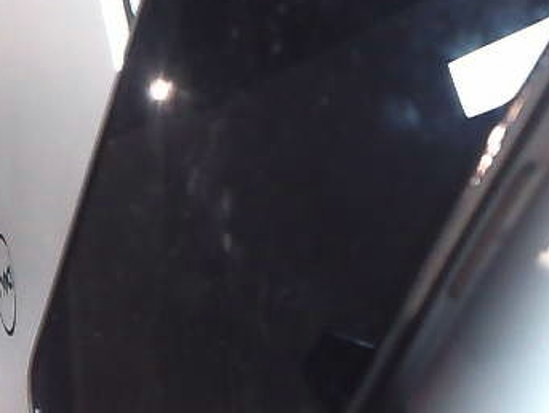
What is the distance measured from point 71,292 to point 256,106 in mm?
78

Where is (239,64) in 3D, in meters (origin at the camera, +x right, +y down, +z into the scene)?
(-0.005, -0.022, 0.109)

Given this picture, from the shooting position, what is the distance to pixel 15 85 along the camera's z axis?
0.234 metres

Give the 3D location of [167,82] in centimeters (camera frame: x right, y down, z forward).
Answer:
(-1.9, -2.2, 12.5)

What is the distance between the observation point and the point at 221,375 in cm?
11.8

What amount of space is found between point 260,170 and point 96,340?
6.7 centimetres

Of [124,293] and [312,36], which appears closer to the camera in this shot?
[312,36]

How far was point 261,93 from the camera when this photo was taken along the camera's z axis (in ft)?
0.351

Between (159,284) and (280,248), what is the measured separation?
0.118 ft

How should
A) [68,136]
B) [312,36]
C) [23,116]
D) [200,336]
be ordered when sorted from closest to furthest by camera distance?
1. [312,36]
2. [200,336]
3. [68,136]
4. [23,116]

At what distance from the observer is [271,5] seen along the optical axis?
10.3cm

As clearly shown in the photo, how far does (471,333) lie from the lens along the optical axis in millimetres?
103

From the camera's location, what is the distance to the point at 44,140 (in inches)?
8.32

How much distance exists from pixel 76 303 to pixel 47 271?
0.067 metres

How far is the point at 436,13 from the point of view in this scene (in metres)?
0.082

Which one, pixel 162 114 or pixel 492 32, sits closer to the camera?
pixel 492 32

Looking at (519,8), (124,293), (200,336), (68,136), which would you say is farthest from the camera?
(68,136)

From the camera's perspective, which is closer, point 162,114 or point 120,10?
point 162,114

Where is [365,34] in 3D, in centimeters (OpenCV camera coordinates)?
(1.1, -2.1, 9.0)

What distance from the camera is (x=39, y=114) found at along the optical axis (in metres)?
0.214

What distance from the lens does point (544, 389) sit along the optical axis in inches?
3.67

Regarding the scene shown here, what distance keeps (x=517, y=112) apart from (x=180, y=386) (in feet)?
0.259
